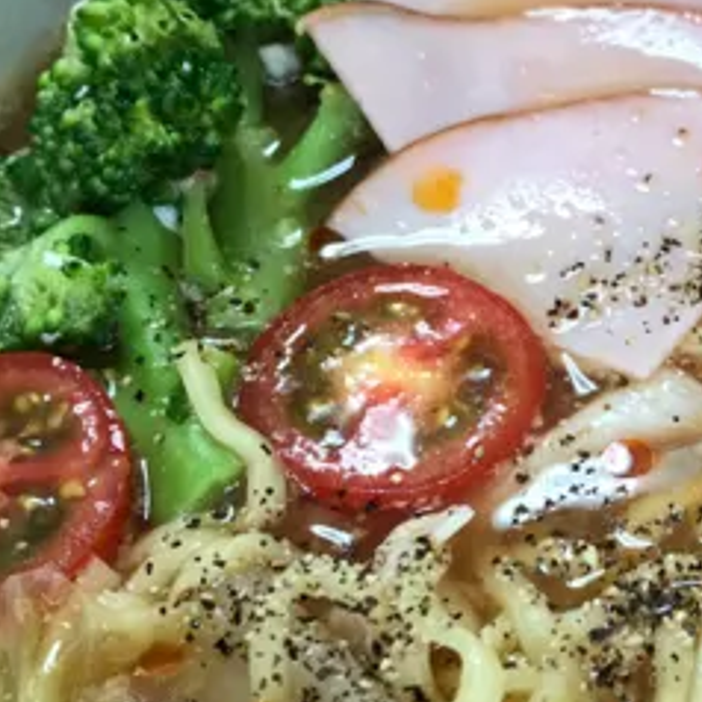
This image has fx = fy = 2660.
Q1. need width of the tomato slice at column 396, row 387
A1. 3.2 centimeters

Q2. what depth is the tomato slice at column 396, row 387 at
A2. 27.5 centimeters

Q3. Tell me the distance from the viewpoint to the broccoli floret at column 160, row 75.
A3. 29.3 centimeters

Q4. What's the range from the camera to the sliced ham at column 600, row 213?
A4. 29.5 centimeters

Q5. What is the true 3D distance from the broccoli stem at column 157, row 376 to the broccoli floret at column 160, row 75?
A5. 3.6 centimeters

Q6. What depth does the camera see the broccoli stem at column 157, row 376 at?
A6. 27.7 centimeters

